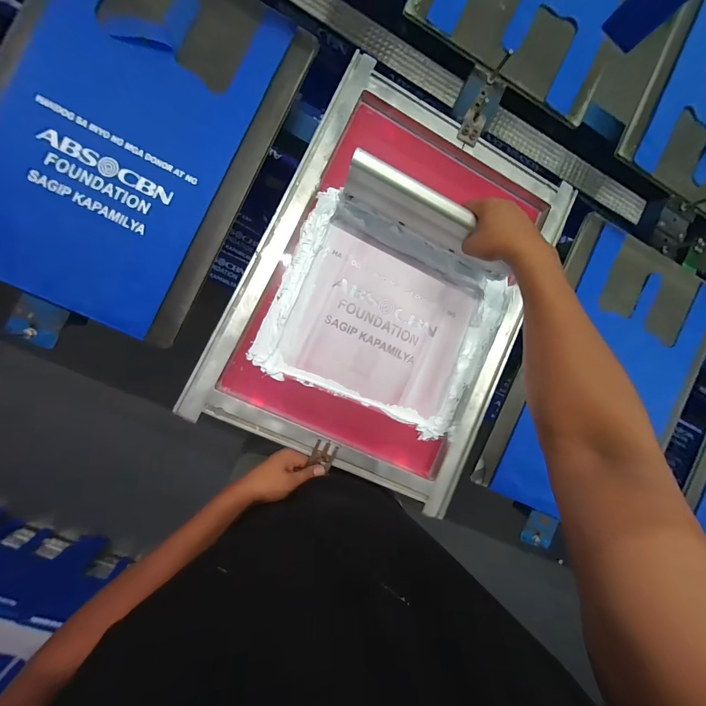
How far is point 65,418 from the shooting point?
4.985ft

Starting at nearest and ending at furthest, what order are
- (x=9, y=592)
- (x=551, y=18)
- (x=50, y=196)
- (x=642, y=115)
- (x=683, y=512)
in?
1. (x=683, y=512)
2. (x=50, y=196)
3. (x=551, y=18)
4. (x=642, y=115)
5. (x=9, y=592)

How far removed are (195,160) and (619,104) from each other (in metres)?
0.88

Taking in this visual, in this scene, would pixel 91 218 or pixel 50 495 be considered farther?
pixel 50 495

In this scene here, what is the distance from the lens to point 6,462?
135.2 cm

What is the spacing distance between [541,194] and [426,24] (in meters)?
0.39

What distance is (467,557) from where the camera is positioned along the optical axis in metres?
0.76

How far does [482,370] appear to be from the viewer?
555 mm

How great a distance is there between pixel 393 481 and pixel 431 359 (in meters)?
0.23

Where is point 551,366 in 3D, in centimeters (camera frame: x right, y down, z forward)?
(21.9, 1.5, 33.3)

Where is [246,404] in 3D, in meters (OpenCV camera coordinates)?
(-0.170, 0.081, 0.478)

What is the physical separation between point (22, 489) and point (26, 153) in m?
1.56

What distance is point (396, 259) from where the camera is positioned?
544 mm

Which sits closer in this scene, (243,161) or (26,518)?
(243,161)

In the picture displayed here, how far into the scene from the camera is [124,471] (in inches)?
59.07

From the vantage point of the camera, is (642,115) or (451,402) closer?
(451,402)

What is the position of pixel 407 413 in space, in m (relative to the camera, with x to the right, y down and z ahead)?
(0.097, 0.109, 0.538)

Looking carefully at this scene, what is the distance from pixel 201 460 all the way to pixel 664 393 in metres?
1.76

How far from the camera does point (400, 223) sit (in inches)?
19.52

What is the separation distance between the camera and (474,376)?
1.850ft

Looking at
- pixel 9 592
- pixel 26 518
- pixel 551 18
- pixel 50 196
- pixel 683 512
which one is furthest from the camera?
pixel 26 518

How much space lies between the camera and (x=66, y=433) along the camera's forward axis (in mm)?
1522

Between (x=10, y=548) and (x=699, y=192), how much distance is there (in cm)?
234.1
